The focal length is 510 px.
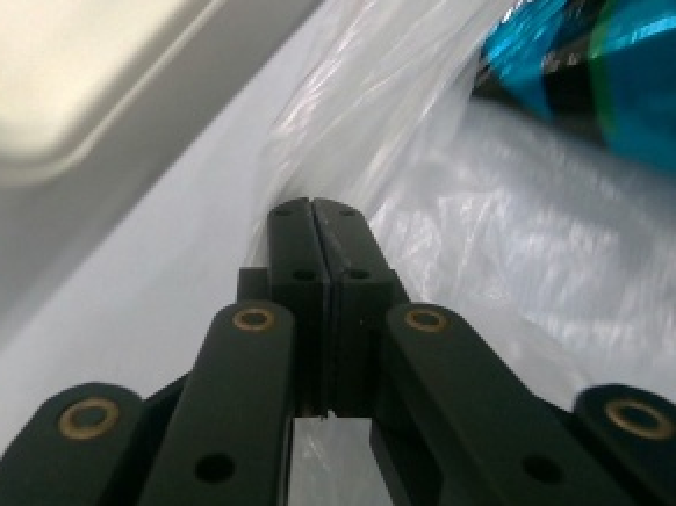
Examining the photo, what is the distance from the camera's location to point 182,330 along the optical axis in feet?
0.36

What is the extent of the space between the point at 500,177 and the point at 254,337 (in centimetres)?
7.5

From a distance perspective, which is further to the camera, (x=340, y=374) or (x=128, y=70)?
(x=128, y=70)

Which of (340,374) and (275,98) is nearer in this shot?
(340,374)

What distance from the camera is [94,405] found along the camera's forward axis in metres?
0.06

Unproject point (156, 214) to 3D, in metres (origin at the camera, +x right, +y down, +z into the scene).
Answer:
(-0.042, -0.009, 0.113)

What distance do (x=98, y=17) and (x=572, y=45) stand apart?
11.2 centimetres

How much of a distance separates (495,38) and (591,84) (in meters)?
0.02

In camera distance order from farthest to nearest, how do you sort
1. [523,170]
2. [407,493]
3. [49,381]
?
[523,170], [49,381], [407,493]

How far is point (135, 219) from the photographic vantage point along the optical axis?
112 millimetres

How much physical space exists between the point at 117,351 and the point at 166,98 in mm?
61

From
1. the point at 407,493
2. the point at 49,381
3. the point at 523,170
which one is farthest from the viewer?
the point at 523,170

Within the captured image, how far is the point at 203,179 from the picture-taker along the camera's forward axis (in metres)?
0.12

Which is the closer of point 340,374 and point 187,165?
point 340,374

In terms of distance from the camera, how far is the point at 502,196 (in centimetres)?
12.0

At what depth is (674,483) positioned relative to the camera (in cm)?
5.4

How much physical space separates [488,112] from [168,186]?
0.248 ft

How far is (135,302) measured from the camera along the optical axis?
10.9 cm

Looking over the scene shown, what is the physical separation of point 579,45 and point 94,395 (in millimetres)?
122

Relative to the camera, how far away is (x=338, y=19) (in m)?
0.12

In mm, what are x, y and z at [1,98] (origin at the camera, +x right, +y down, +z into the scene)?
(-82, -38, 113)

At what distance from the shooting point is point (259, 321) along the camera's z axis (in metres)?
0.08

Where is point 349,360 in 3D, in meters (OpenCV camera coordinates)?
(0.002, 0.018, 0.083)
